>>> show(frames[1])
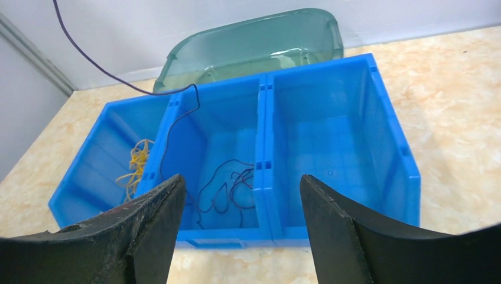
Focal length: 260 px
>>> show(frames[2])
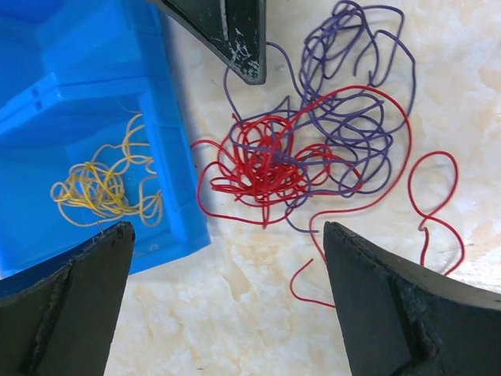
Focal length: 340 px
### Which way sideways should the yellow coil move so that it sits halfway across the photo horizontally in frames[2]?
Right

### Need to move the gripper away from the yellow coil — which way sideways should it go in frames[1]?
Right

